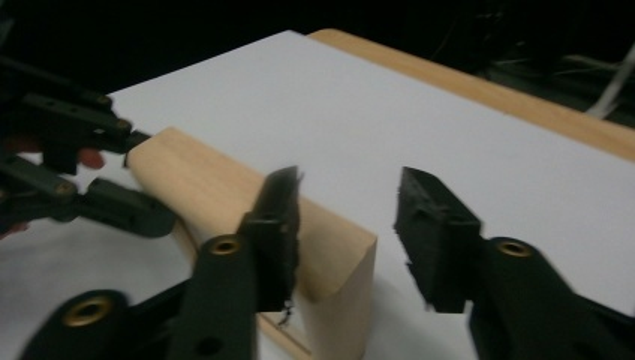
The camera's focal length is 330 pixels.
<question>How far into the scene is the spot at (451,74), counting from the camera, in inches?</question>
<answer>around 19.0 inches</answer>
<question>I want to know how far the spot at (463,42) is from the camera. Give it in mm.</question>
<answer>around 1412 millimeters</answer>
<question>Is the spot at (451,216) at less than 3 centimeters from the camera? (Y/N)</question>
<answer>N</answer>
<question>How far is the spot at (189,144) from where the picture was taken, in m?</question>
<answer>around 0.165 meters</answer>
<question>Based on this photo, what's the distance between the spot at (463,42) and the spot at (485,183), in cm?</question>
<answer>around 136.1 centimeters</answer>
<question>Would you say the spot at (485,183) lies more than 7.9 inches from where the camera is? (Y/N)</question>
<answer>Y</answer>
